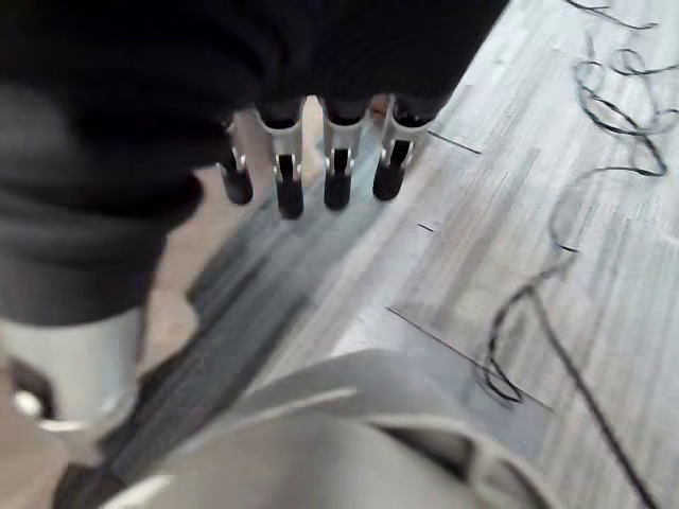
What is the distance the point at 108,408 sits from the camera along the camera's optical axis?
0.18 m

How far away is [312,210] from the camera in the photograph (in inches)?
26.29

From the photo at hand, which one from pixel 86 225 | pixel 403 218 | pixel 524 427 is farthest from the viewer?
pixel 403 218

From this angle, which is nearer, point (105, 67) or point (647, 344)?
point (105, 67)

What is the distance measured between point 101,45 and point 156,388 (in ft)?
1.96

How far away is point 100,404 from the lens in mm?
177

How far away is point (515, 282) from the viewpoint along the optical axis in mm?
611

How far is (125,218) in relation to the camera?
10.5 centimetres

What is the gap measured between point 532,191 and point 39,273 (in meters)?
0.78

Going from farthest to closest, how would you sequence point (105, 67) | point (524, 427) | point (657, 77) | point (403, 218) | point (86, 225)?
1. point (657, 77)
2. point (403, 218)
3. point (524, 427)
4. point (86, 225)
5. point (105, 67)

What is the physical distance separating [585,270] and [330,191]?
2.122ft

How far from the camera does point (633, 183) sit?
0.69m

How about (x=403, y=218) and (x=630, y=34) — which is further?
(x=630, y=34)

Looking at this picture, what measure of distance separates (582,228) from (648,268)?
0.13 meters

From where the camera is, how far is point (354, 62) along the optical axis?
74mm

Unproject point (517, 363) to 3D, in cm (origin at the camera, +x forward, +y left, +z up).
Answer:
(56.1, -31.1, -15.1)

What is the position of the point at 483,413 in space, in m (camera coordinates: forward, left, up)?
(0.533, -0.242, -0.223)

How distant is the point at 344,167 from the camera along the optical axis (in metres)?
0.17

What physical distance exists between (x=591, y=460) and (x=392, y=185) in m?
0.61

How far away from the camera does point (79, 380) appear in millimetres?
159

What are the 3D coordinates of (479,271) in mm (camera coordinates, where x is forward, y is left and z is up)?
(619, -274, 3)

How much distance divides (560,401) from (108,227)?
655mm

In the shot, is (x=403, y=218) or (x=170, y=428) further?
(x=403, y=218)
